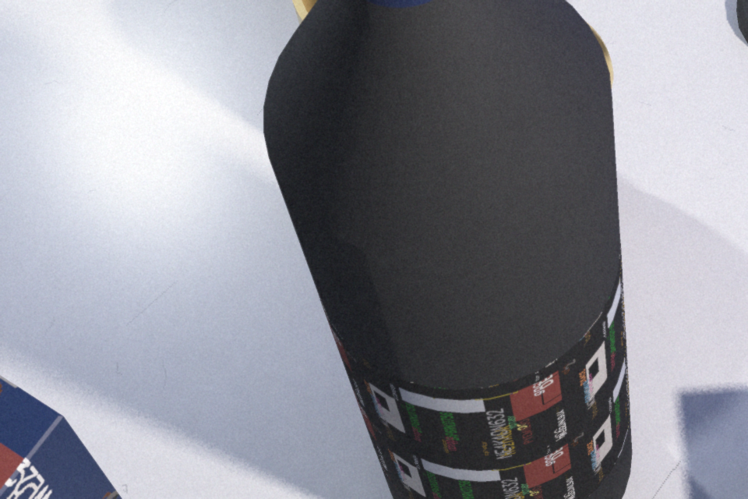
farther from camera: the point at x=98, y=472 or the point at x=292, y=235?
the point at x=292, y=235
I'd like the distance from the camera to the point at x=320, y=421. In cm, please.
70.1 centimetres
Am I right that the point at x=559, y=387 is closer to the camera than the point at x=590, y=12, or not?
yep
